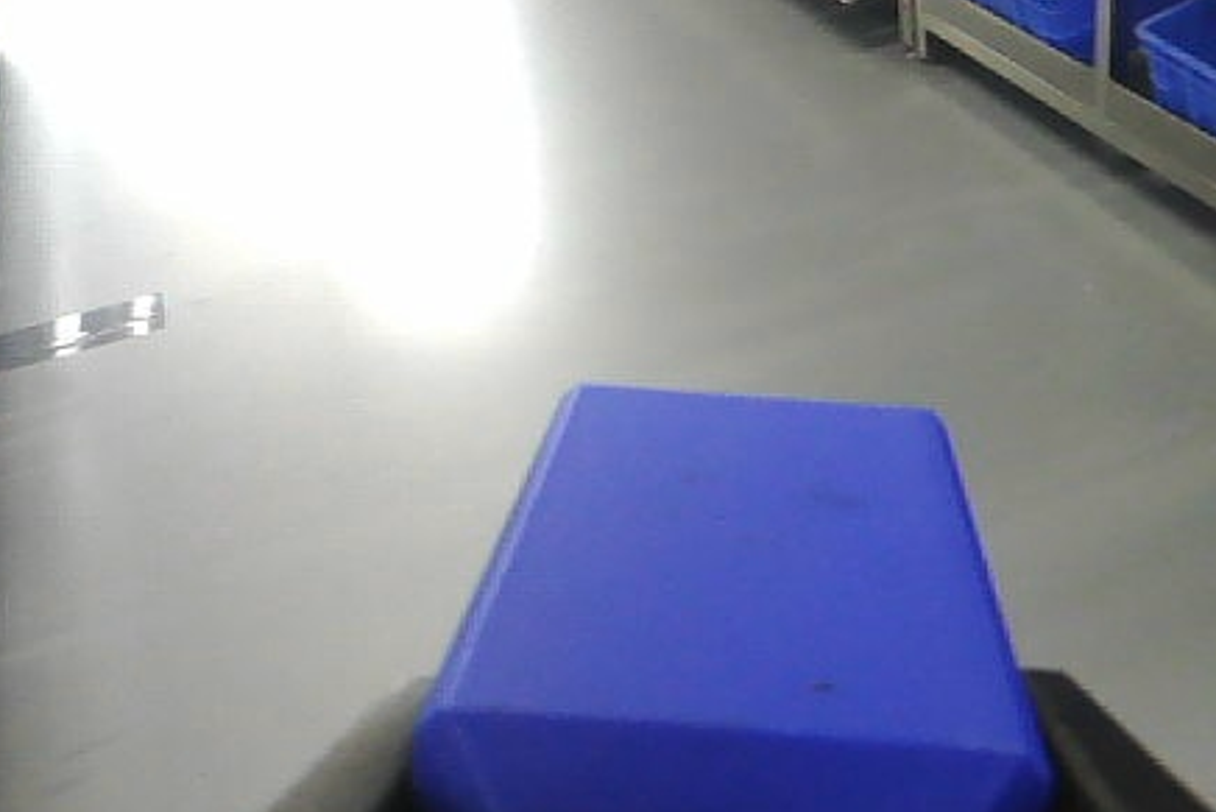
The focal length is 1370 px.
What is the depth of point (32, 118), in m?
3.20
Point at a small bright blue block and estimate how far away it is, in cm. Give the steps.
Pixel: (729, 654)
Edge pixels: (414, 768), (1050, 768)
Size in the image = 1050 - 414 = 636 px
Physical size ~ 4.4 cm
Distance = focal length * physical size / size in the image = 1370 * 4.4 / 636 = 9.5 cm
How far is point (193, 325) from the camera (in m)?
2.29
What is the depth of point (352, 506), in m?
1.82
